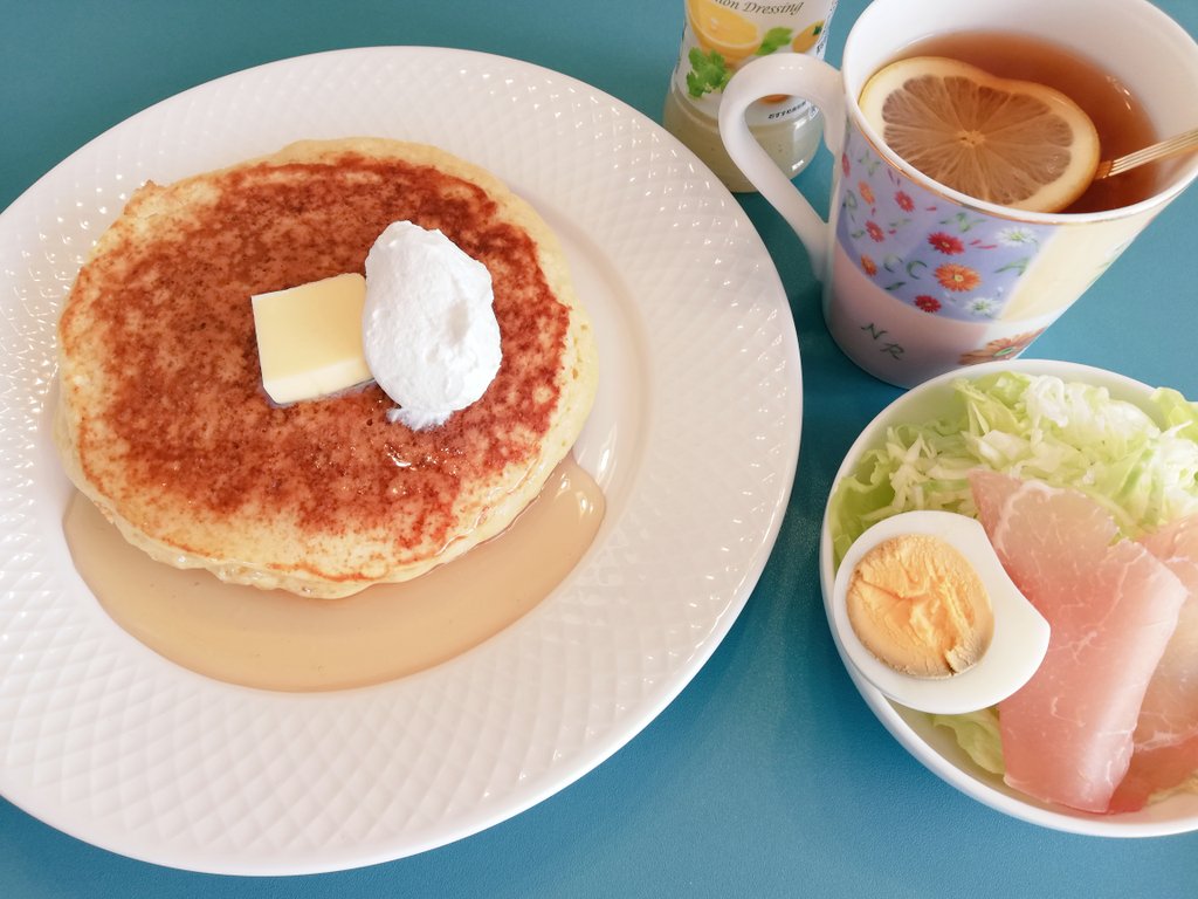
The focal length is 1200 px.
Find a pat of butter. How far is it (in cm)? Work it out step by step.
Position in the image: (311, 338)
Opposite edges: (281, 404), (342, 275)
Size in pixels = √((342 - 281)² + (404 - 275)²) = 143 px
Actual size ≈ 3.6 cm
Depth = focal length · actual size / size in pixels = 1200 · 3.6 / 143 = 30.2 cm
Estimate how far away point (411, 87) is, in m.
0.36
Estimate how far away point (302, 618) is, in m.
0.30
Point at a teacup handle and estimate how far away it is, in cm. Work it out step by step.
Position in the image: (758, 160)
Opposite edges: (776, 55), (818, 279)
Size in pixels = √((818 - 776)² + (279 - 55)²) = 228 px
Actual size ≈ 5.8 cm
Depth = focal length · actual size / size in pixels = 1200 · 5.8 / 228 = 30.5 cm
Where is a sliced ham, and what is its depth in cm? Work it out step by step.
Position in the image: (1085, 638)
Opposite edges: (1065, 492), (1092, 810)
Size in pixels = √((1092 - 1065)² + (810 - 492)²) = 319 px
Actual size ≈ 7.2 cm
Depth = focal length · actual size / size in pixels = 1200 · 7.2 / 319 = 27.1 cm
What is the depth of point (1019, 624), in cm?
26.7
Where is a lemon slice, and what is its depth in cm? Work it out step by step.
Position in the image: (984, 134)
Opposite edges: (866, 88), (1092, 171)
Size in pixels = √((1092 - 866)² + (171 - 88)²) = 241 px
Actual size ≈ 6.1 cm
Depth = focal length · actual size / size in pixels = 1200 · 6.1 / 241 = 30.4 cm
